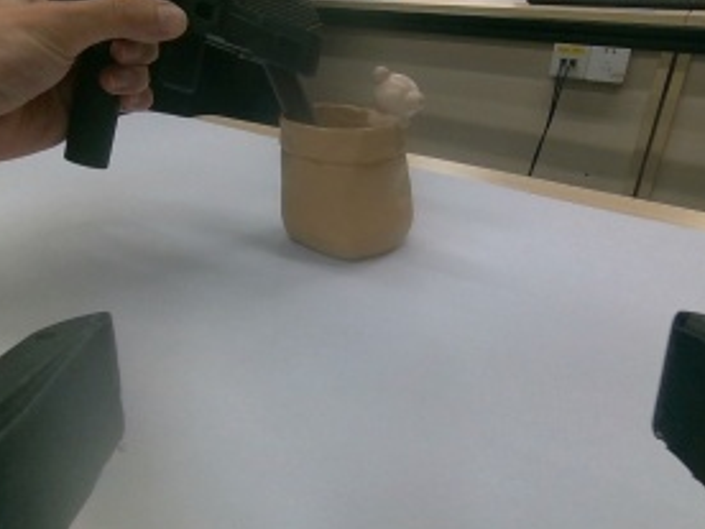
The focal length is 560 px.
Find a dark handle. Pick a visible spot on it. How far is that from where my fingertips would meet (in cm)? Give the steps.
Where the fingertips would meet: pixel (380, 336), depth ~ 11.2 cm
Dark handle: pixel (95, 108), depth ~ 29.4 cm
Forward = object depth - fingertip depth = 29.4 - 11.2 = 18.2 cm
Right of the fingertips ~ -13.7 cm
Down from the fingertips ~ -10.8 cm
Total distance = sqrt(forward**2 + right**2 + down**2) = sqrt(18.2**2 + (-13.7)**2 + (-10.8)**2) = 25.2 cm
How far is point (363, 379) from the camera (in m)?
0.242
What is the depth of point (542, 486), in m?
0.193
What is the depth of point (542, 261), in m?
0.340
